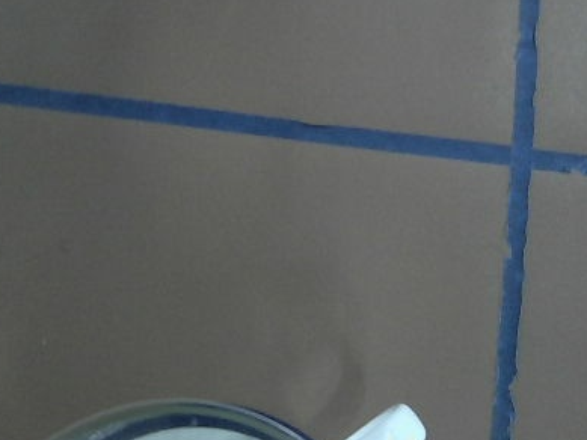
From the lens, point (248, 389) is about 30.0 centimeters away.
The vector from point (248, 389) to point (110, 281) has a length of 7.7 centimeters.
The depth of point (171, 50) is 33.7 centimeters.
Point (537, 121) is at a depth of 32.1 centimeters.
